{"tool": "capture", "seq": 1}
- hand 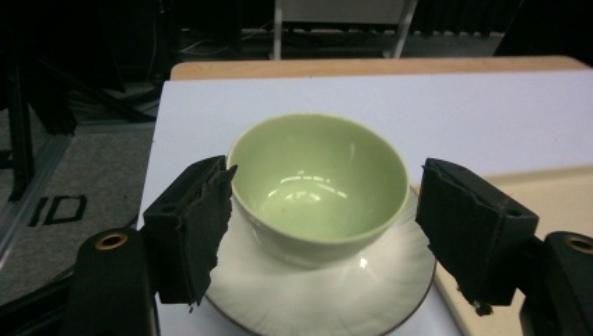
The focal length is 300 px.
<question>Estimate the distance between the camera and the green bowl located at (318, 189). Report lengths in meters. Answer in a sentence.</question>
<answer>I'd say 0.264 m.</answer>
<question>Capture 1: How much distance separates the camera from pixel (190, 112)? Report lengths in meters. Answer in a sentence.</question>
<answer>Its depth is about 0.343 m.</answer>
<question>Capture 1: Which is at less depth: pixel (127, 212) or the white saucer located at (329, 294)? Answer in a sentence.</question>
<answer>The closer one is the white saucer located at (329, 294).</answer>
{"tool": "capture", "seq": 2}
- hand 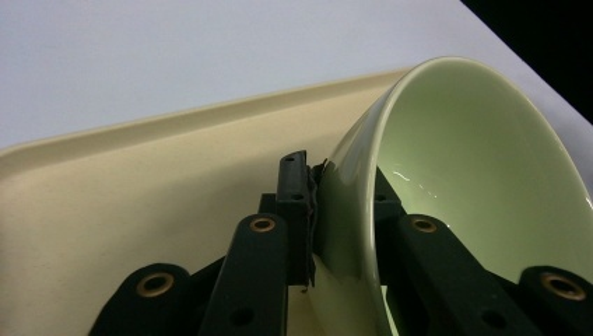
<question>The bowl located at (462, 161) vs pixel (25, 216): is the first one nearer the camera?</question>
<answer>no</answer>
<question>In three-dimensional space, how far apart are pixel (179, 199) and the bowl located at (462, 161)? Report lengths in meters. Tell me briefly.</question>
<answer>Roughly 0.157 m in a straight line.</answer>
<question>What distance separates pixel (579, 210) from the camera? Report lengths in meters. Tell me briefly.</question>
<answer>Approximately 0.141 m.</answer>
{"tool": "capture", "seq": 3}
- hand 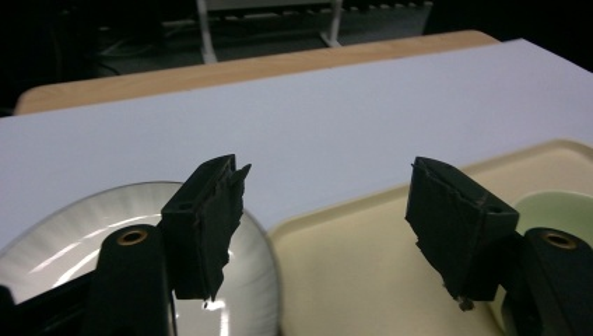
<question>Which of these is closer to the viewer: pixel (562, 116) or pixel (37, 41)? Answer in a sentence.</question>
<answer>I'd say pixel (562, 116).</answer>
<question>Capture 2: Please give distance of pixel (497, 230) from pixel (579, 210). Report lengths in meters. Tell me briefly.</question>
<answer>roughly 0.038 m</answer>
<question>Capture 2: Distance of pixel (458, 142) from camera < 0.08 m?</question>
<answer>no</answer>
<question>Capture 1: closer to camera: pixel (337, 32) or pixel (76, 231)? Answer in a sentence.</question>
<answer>Pixel (76, 231) sits closer.</answer>
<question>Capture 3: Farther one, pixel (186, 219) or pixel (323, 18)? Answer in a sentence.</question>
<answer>That would be pixel (323, 18).</answer>
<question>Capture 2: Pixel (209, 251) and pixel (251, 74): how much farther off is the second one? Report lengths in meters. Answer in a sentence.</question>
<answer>It's 0.076 m deeper.</answer>
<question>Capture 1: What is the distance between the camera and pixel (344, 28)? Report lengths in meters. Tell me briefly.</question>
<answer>About 2.121 m from the camera.</answer>
